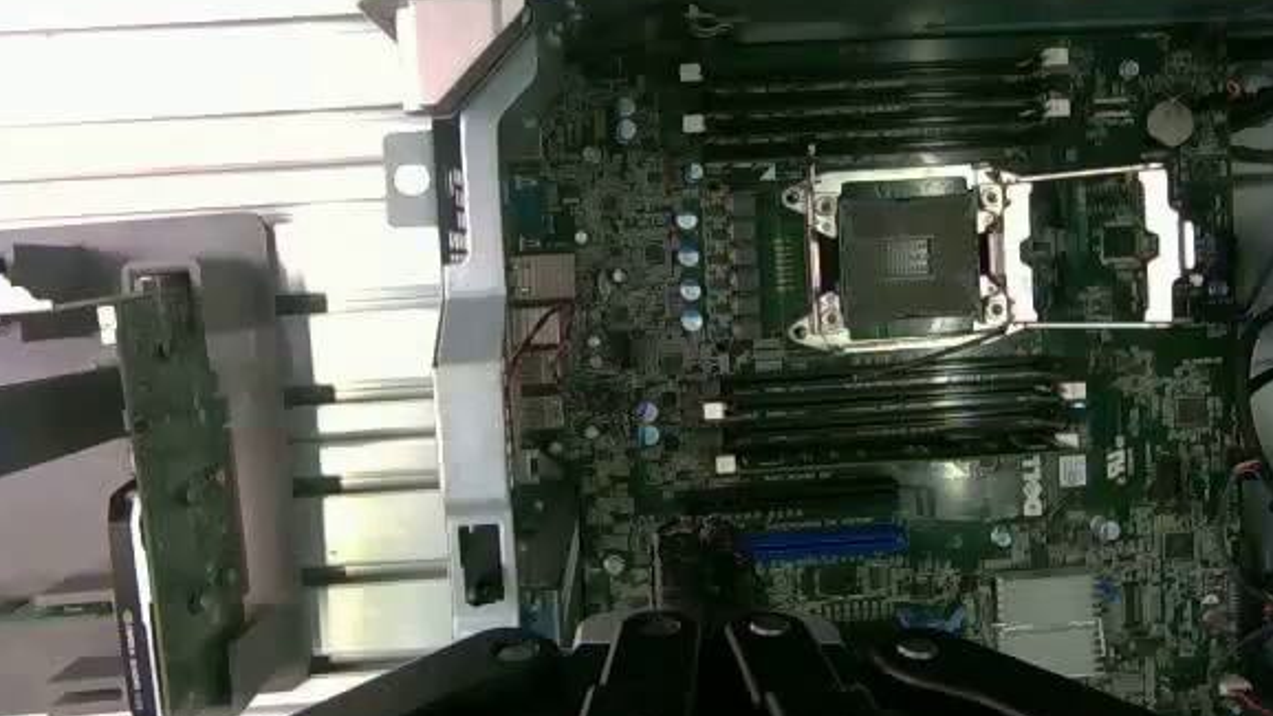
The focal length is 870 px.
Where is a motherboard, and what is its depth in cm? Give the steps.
Location: (875, 309)
Edge pixels: (865, 42), (874, 624)
Span in the image = √((874 - 865)² + (624 - 42)²) = 582 px
Actual span ≈ 24.4 cm
Distance from the camera = focal length · actual span / span in the image = 870 · 24.4 / 582 = 36.5 cm
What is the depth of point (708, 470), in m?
0.362
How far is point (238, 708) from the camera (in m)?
0.337
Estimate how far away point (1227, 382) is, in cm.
36.7
